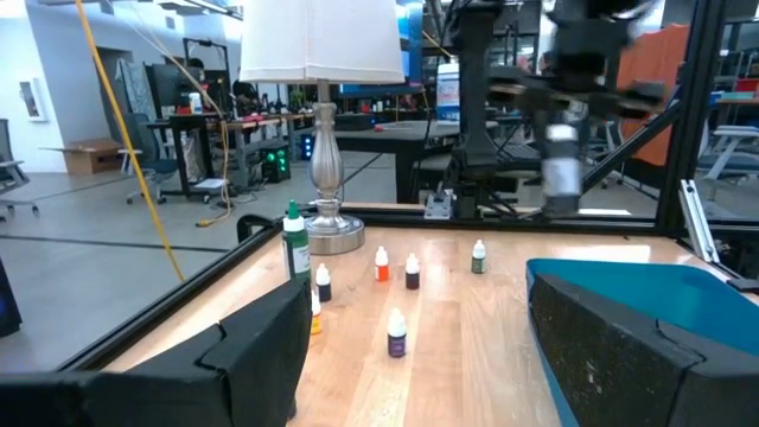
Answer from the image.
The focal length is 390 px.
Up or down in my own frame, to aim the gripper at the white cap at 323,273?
Down.
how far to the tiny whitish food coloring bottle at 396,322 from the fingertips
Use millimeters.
285 mm.
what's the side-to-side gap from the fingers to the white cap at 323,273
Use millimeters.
87 mm to the left.
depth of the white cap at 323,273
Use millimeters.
490 mm.
